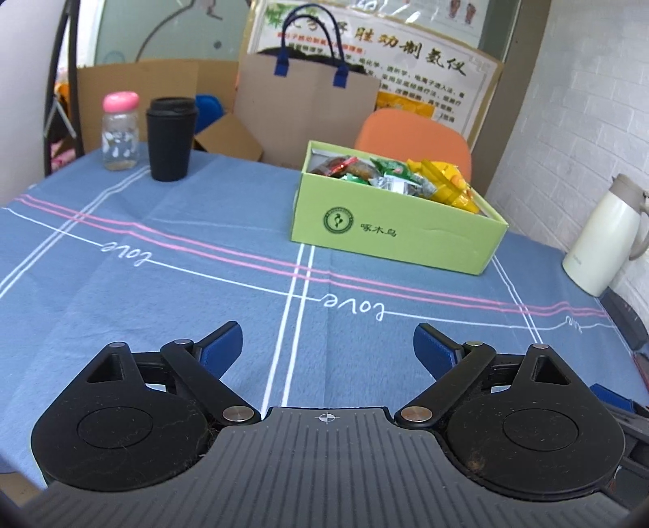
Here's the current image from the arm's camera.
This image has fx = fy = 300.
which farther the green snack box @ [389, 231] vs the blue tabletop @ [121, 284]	The green snack box.
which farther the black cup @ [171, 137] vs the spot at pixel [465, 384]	The black cup @ [171, 137].
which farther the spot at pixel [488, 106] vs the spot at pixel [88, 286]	The spot at pixel [488, 106].
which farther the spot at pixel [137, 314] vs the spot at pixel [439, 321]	The spot at pixel [439, 321].
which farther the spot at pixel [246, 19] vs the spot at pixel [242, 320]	The spot at pixel [246, 19].
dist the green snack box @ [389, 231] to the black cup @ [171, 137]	0.341 metres.
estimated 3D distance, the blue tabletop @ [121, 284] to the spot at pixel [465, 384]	0.294 metres.
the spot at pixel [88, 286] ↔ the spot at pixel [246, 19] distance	1.141 metres.
